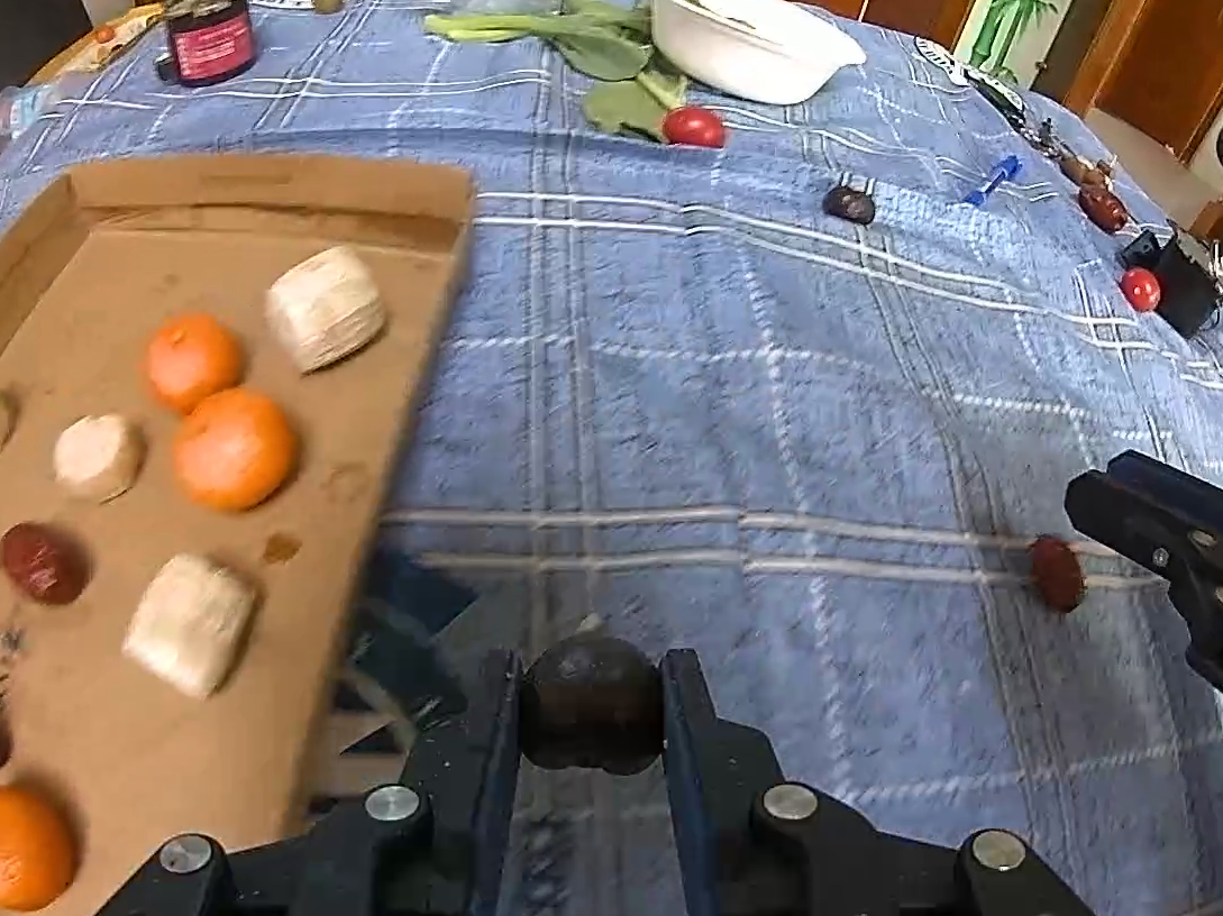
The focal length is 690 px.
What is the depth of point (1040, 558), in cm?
21.0
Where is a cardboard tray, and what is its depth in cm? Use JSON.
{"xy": [135, 241], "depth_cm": 24.7}
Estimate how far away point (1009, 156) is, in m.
0.405
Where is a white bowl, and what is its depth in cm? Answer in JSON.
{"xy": [735, 39], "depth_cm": 32.4}
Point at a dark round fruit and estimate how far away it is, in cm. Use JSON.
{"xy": [591, 697], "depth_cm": 11.0}
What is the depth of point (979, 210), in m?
0.326
